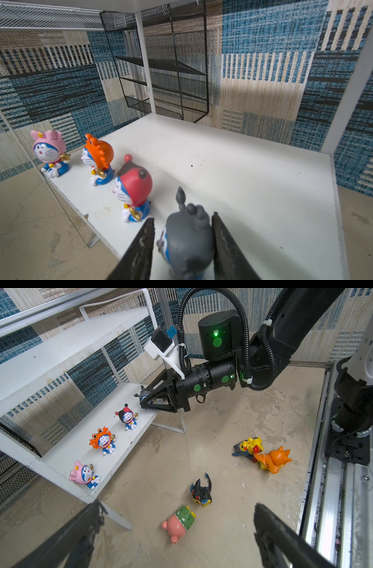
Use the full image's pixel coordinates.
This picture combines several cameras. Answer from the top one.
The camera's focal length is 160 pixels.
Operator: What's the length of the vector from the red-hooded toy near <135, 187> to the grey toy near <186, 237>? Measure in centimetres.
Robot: 5.1 cm.
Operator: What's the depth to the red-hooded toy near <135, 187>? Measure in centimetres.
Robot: 10.8 cm.
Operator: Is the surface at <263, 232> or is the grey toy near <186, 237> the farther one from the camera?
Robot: The surface at <263, 232>.
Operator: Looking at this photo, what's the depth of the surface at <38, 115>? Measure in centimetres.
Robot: 51.9 cm.
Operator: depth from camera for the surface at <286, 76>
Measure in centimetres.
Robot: 37.1 cm.
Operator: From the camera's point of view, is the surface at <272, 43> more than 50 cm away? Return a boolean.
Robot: False
